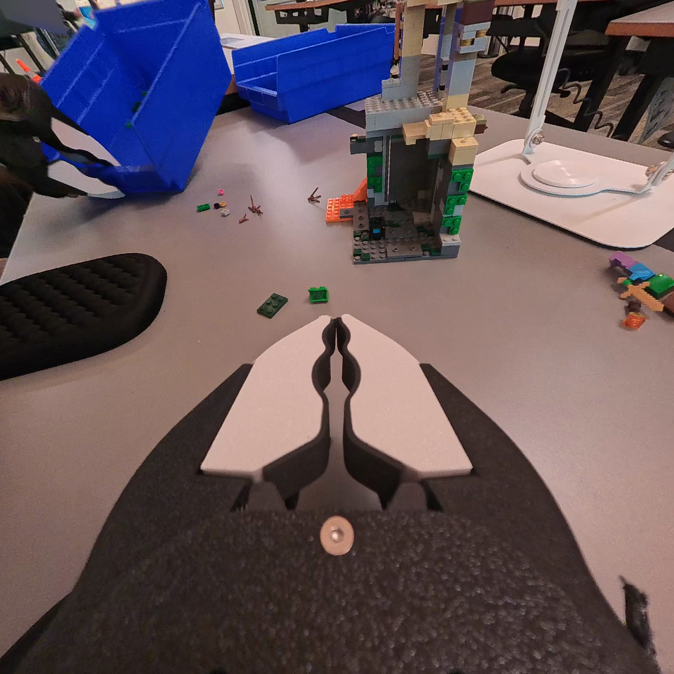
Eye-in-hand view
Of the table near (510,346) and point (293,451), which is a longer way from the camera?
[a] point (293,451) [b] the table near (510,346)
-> [b] the table near (510,346)
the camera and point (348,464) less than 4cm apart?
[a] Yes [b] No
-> [b] No
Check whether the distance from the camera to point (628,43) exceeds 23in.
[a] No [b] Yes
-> [b] Yes
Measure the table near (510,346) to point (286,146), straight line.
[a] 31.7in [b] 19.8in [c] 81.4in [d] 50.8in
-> [b] 19.8in
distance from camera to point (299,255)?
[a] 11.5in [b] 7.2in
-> [a] 11.5in
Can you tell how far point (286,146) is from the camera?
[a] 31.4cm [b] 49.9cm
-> [b] 49.9cm
